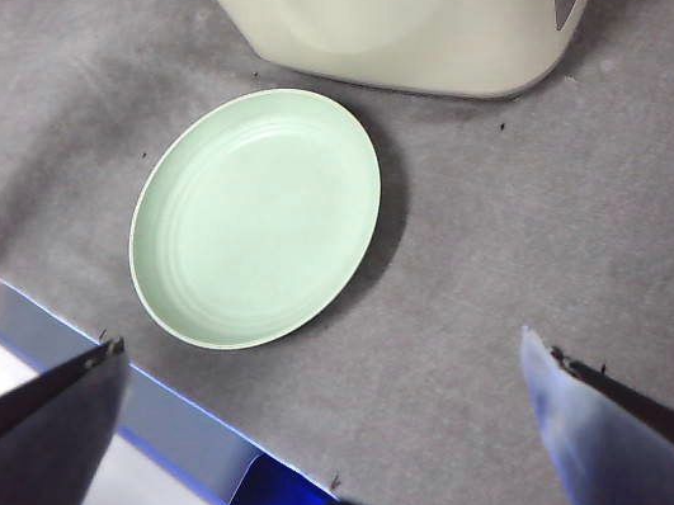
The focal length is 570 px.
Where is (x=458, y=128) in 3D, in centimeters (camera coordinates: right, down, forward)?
(8.3, -8.5, 39.1)

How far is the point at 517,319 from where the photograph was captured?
0.333 m

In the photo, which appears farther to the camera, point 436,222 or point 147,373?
point 147,373

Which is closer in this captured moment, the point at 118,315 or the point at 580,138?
the point at 580,138

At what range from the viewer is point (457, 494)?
0.315m

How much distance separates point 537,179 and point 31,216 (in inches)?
17.25

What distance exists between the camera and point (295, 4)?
0.356 m

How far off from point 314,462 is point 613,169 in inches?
9.90

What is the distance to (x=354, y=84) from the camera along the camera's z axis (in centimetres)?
43.8

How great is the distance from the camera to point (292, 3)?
1.169 ft

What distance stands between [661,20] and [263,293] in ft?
1.033

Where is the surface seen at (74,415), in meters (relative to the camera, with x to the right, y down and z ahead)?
(-0.047, 0.029, 0.104)

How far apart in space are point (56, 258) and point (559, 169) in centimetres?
40.8

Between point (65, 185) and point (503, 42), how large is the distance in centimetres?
40.0

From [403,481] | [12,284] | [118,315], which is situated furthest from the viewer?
[12,284]

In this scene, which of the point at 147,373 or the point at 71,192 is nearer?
the point at 147,373

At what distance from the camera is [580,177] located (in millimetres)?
350

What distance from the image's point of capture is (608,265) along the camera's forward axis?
0.326 meters

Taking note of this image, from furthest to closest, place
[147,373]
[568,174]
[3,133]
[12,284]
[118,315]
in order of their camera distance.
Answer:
[3,133] > [12,284] > [118,315] > [147,373] > [568,174]

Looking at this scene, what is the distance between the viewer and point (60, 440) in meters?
0.100

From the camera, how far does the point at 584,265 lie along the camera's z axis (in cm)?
33.0

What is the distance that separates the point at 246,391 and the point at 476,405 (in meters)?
0.149

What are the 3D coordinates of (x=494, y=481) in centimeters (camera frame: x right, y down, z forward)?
(8.4, 12.3, 31.0)
